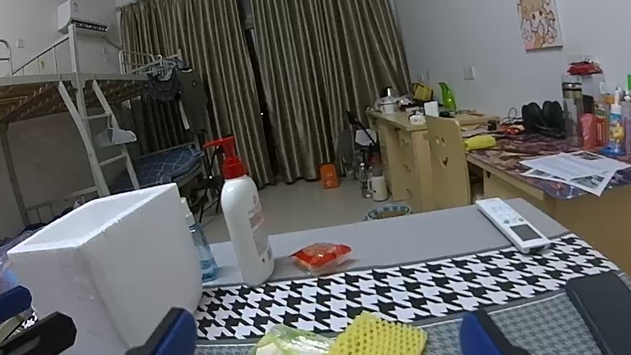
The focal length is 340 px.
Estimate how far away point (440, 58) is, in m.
2.378
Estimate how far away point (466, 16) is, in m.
1.719
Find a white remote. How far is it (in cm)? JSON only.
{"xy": [512, 225], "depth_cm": 43.7}
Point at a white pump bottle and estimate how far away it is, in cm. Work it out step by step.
Position in the image: (245, 222)
Opposite edges: (222, 138), (262, 282)
Apparent span = sqrt((262 - 222)^2 + (282 - 138)^2) = 149 px
Physical span: about 19.2 cm
Depth = focal length * physical span / apparent span = 340 * 19.2 / 149 = 43.8 cm
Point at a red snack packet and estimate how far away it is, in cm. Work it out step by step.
Position in the image: (321, 255)
Opposite edges: (297, 265), (345, 245)
Apparent span = sqrt((345 - 297)^2 + (265 - 245)^2) = 52 px
Physical span: about 7.1 cm
Depth = focal length * physical span / apparent span = 340 * 7.1 / 52 = 46.4 cm
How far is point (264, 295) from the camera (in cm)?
41.6
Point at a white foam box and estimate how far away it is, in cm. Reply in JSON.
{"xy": [105, 272], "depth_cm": 25.0}
